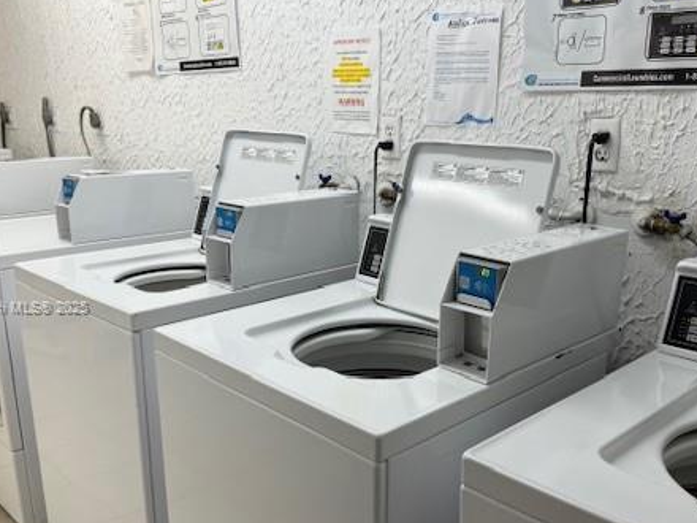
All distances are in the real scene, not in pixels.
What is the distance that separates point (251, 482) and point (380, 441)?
38 cm

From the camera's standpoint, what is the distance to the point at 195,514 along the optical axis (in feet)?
4.92

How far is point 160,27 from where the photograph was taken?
2.90m

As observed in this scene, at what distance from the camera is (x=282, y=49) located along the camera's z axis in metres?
2.40

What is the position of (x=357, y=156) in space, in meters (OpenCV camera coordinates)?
(0.03, -0.32, 2.21)

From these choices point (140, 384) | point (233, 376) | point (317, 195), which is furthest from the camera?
point (317, 195)

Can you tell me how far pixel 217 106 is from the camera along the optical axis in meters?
2.72

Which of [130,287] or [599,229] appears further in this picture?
[130,287]

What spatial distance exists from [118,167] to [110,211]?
91 cm

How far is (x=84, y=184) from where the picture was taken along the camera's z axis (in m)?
2.46

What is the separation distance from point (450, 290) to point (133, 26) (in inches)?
89.6

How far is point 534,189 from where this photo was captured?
1597 mm

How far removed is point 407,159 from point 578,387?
0.72 meters

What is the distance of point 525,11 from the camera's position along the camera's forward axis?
170 centimetres

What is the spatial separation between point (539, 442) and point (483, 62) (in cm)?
110

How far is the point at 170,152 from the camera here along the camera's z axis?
3017mm

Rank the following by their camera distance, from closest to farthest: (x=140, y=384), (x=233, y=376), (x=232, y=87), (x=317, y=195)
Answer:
(x=233, y=376)
(x=140, y=384)
(x=317, y=195)
(x=232, y=87)

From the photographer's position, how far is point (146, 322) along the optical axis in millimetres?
1627

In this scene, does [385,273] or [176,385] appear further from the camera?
[385,273]

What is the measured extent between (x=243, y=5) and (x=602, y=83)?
4.53 feet

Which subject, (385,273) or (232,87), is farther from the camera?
(232,87)

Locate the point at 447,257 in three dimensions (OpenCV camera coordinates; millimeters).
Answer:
(235, -9, 1695)

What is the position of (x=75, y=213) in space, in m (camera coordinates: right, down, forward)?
(-0.91, -0.16, 2.44)
